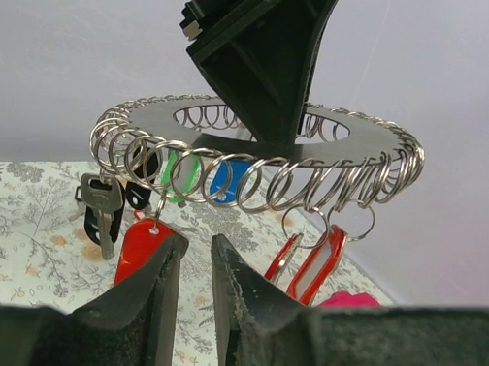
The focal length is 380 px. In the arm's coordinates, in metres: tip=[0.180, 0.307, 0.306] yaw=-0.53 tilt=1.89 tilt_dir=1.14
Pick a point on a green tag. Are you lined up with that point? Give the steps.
Green tag: pixel (180, 173)
Where the gripper would land, going straight down: (196, 242)
Error right in the picture ≈ -0.014 m
Error up in the picture ≈ 0.001 m
Picture right, in the arm's axes = (cos(yaw), sin(yaw)) = (cos(-0.53), sin(-0.53)) = (0.863, -0.506)
Picture up, in the arm's axes = (-sin(yaw), cos(yaw)) = (0.506, 0.863)
Move = error right · picture right + error up · picture up = -0.014 · (0.863, -0.506) + 0.001 · (0.506, 0.863) = (-0.012, 0.008) m
Target = tip + move = (0.180, 0.307) + (-0.012, 0.008) = (0.168, 0.315) m
Distance to move = √((-0.012)² + 0.008²) = 0.014 m
Lined up (within 0.02 m)? 0.014 < 0.02, so yes
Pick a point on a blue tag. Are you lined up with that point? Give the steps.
Blue tag: pixel (225, 179)
Where the gripper would land, going straight down: (196, 242)
Error right in the picture ≈ 0.002 m
Error up in the picture ≈ -0.001 m
Picture right, in the arm's axes = (cos(yaw), sin(yaw)) = (cos(-0.53), sin(-0.53)) = (0.863, -0.506)
Picture up, in the arm's axes = (-sin(yaw), cos(yaw)) = (0.506, 0.863)
Move = error right · picture right + error up · picture up = 0.002 · (0.863, -0.506) + (-0.001) · (0.506, 0.863) = (0.001, -0.002) m
Target = tip + move = (0.180, 0.307) + (0.001, -0.002) = (0.181, 0.305) m
Distance to move = √(0.001² + (-0.002)²) = 0.002 m
Lined up (within 0.02 m)? 0.002 < 0.02, so yes
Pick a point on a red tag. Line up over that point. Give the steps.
Red tag: pixel (139, 249)
Where the gripper would land, going straight down: (196, 242)
Error right in the picture ≈ -0.021 m
Error up in the picture ≈ 0.000 m
Picture right, in the arm's axes = (cos(yaw), sin(yaw)) = (cos(-0.53), sin(-0.53)) = (0.863, -0.506)
Picture up, in the arm's axes = (-sin(yaw), cos(yaw)) = (0.506, 0.863)
Move = error right · picture right + error up · picture up = -0.021 · (0.863, -0.506) + 0.000 · (0.506, 0.863) = (-0.018, 0.011) m
Target = tip + move = (0.180, 0.307) + (-0.018, 0.011) = (0.162, 0.318) m
Distance to move = √((-0.018)² + 0.011²) = 0.021 m
Lined up to begin with (within 0.02 m)? 0.021 ≥ 0.02, so no
